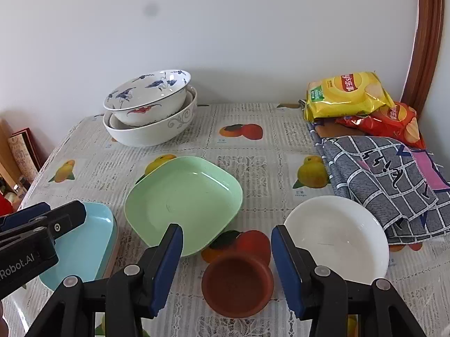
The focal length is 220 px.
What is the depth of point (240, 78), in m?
0.47
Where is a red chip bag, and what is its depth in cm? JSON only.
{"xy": [394, 120], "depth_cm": 32.4}
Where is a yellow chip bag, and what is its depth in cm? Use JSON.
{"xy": [344, 94], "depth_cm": 35.0}
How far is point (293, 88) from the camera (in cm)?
47.5
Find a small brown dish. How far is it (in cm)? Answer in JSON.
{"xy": [239, 283], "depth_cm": 20.7}
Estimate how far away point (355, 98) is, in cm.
33.6
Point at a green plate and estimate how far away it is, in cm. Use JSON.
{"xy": [185, 201], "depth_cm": 30.6}
